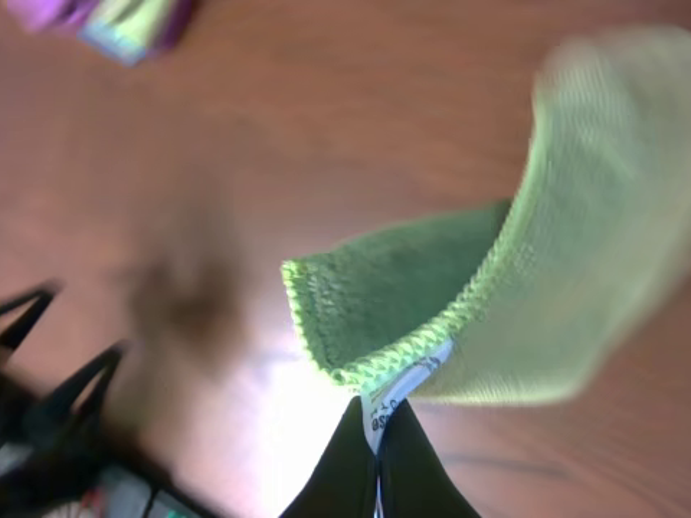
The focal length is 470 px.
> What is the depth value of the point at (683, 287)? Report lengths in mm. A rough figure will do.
339
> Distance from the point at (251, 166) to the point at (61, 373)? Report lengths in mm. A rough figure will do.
350
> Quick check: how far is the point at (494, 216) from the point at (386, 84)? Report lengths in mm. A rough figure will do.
159
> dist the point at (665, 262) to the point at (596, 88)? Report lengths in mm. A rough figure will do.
148
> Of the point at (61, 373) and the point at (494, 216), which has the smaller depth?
point at (494, 216)
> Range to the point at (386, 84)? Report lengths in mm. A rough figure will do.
429
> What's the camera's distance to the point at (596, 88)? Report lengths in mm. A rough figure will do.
363
